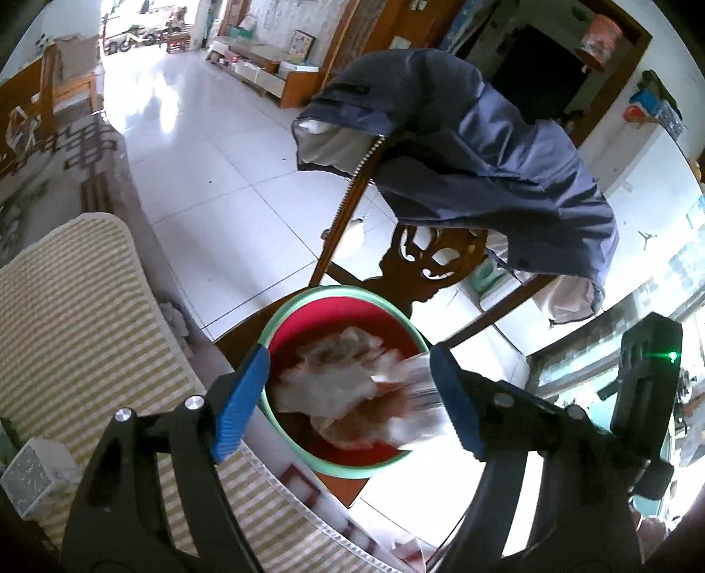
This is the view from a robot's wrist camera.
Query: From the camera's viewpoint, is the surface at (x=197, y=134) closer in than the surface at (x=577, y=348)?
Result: no
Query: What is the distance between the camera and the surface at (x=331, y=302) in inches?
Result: about 14.7 inches
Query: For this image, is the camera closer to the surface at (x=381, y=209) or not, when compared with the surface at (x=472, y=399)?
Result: no
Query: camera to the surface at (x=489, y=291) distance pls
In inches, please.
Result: about 58.3 inches
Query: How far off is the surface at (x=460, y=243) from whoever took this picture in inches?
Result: about 18.0 inches
